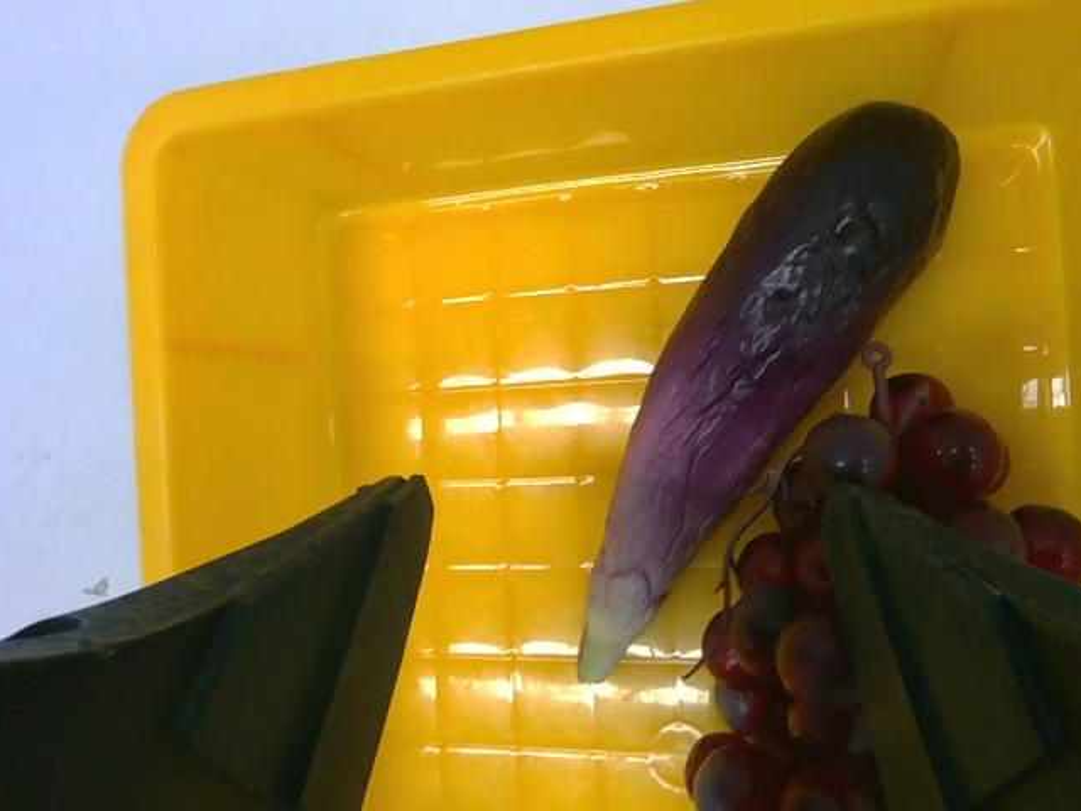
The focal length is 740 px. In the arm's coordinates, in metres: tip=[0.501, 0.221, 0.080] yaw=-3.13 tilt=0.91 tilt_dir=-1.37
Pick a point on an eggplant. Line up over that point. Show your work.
Eggplant: at (836, 237)
Where the gripper would land: (656, 481)
Offset right in the picture ≈ 0.042 m
Offset up in the picture ≈ 0.057 m
Picture right, in the arm's axes = (cos(yaw), sin(yaw)) = (cos(-3.13), sin(-3.13)) = (-1.000, -0.012)
Picture up, in the arm's axes = (-sin(yaw), cos(yaw)) = (0.012, -1.000)
Move = offset right × picture right + offset up × picture up = 0.042 × (-1.000, -0.012) + 0.057 × (0.012, -1.000) = (-0.041, -0.058) m
Target = tip + move = (0.501, 0.221) + (-0.041, -0.058) = (0.460, 0.163) m
Length of the move = √((-0.041)² + (-0.058)²) = 0.071 m
Lined up before the move (within 0.02 m)? 0.071 ≥ 0.02, so no
